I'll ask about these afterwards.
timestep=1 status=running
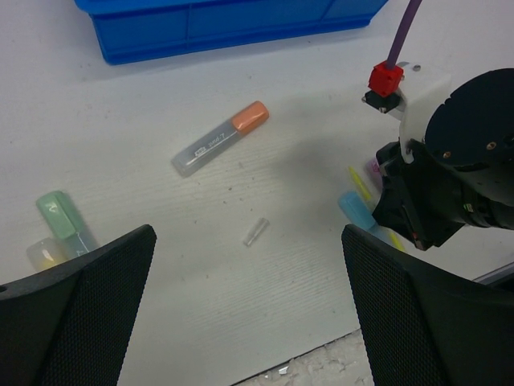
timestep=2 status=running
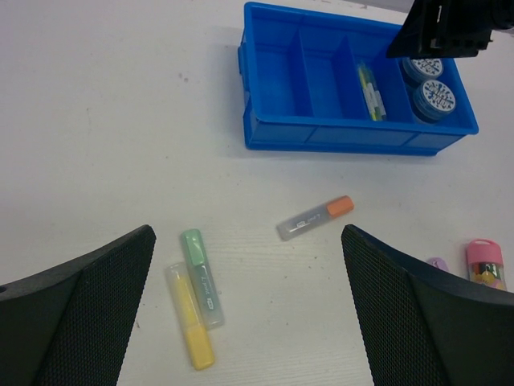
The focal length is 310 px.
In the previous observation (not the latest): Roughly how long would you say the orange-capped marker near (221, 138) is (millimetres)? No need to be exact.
roughly 117 millimetres
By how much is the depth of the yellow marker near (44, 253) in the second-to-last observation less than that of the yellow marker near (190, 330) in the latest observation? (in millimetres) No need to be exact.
70 millimetres
